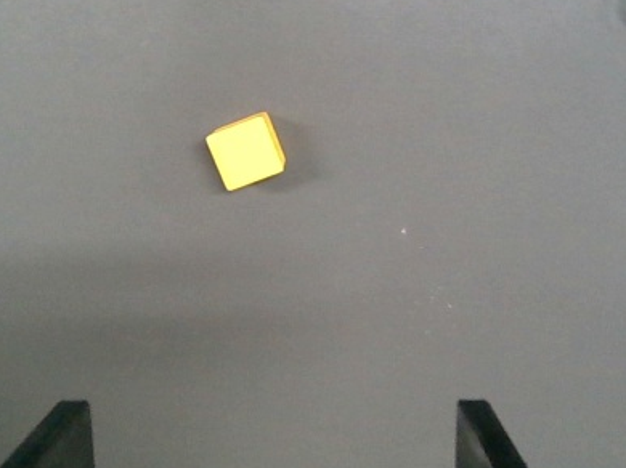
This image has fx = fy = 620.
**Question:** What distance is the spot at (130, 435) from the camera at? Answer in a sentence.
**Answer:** The spot at (130, 435) has a depth from the camera of 632 millimetres.

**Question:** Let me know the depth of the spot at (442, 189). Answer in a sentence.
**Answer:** The spot at (442, 189) has a depth from the camera of 569 millimetres.

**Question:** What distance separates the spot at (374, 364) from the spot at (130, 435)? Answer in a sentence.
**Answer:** distance from the spot at (374, 364) to the spot at (130, 435) is roughly 256 millimetres

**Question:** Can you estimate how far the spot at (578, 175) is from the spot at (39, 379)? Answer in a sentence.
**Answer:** In the real scene, the spot at (39, 379) and the spot at (578, 175) are separated by 552 millimetres, point to point.

